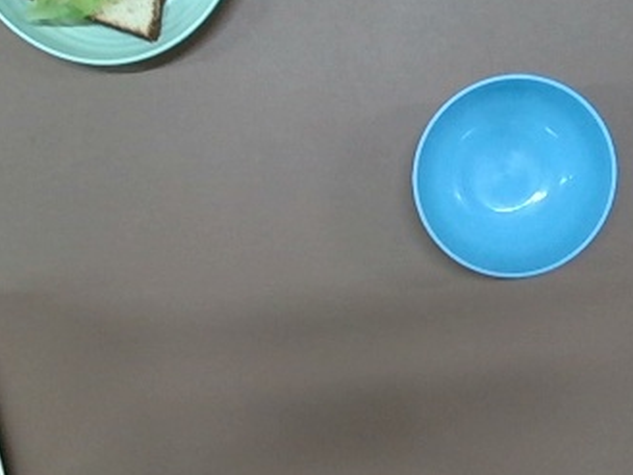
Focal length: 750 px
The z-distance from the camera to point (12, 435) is 60.9 cm.
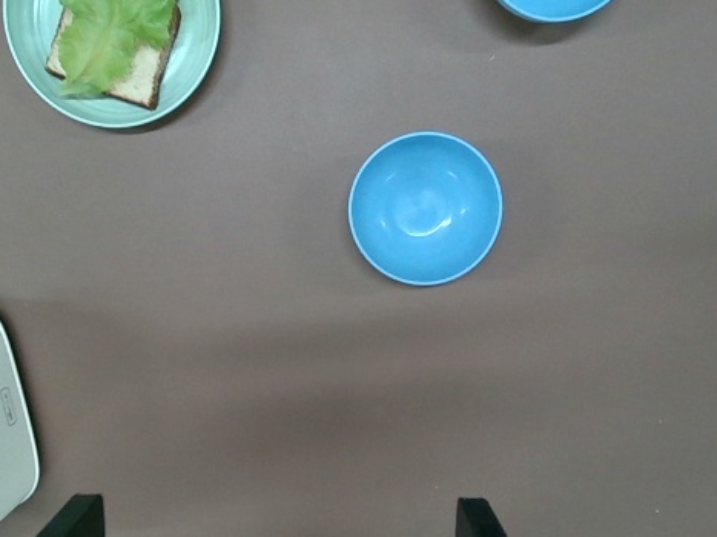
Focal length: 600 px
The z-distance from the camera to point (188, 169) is 56.7 cm.
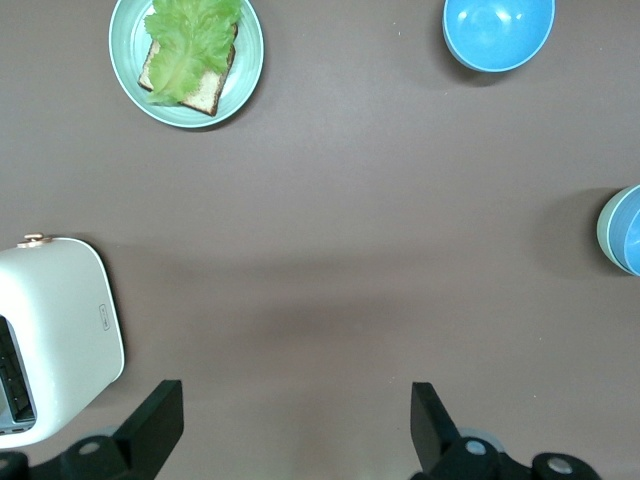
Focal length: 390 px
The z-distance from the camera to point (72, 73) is 52.1 cm.
